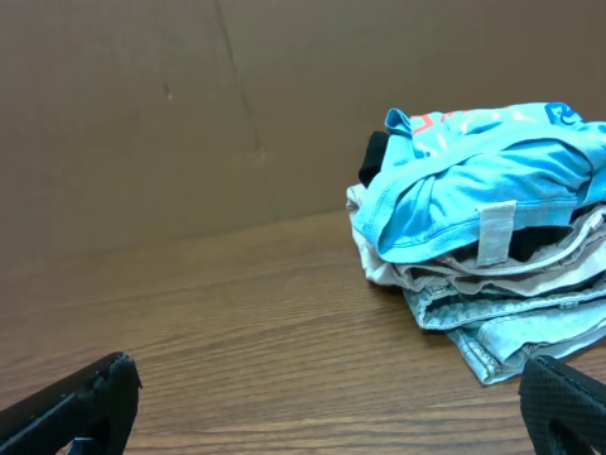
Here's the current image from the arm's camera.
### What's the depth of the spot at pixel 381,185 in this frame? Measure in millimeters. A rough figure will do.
The spot at pixel 381,185 sits about 346 millimetres away.

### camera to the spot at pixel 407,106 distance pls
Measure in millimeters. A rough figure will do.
Roughly 553 millimetres.

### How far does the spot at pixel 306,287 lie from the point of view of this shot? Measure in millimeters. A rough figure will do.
Somewhere near 465 millimetres.

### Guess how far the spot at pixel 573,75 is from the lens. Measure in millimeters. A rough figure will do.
The depth is 521 millimetres.

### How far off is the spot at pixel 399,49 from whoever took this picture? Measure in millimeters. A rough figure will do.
It's about 518 millimetres away.

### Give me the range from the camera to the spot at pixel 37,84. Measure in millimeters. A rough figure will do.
About 573 millimetres.

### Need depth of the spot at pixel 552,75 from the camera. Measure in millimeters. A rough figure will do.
Roughly 522 millimetres from the viewpoint.

